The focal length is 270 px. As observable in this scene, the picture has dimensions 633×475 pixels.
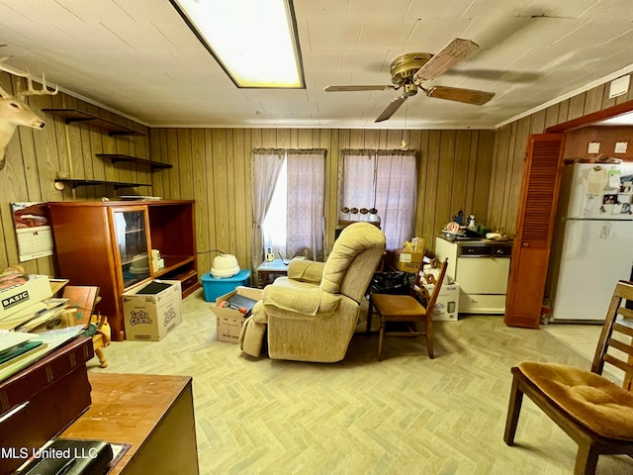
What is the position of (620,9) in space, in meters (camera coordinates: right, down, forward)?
(1.52, -1.14, 1.37)

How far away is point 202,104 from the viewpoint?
2.89 meters

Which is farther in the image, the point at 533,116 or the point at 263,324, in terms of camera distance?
the point at 533,116

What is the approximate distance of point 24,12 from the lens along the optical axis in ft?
4.72

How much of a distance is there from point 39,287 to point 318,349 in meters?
2.03

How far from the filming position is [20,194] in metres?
2.17

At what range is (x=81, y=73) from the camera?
2.18m

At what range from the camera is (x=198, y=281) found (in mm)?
3979

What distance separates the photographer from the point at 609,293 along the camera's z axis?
2.84 m

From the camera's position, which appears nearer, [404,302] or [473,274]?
[404,302]

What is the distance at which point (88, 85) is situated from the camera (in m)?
2.42

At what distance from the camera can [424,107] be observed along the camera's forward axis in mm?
2902

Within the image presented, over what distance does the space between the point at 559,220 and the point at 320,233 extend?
2.66 m

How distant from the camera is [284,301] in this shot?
6.49ft

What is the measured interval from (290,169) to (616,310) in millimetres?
3257

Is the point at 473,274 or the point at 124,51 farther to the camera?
the point at 473,274

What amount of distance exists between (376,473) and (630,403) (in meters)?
1.20

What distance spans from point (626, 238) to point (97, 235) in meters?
5.00

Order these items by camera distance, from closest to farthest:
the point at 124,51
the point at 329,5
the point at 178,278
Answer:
the point at 329,5
the point at 124,51
the point at 178,278

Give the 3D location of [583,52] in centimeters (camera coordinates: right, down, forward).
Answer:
(172, -119, 177)

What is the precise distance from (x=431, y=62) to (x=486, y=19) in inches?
15.0

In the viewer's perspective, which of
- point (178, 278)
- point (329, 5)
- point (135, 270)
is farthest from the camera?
point (178, 278)

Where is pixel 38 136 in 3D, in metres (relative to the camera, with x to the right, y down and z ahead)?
(-2.34, -0.85, 2.29)
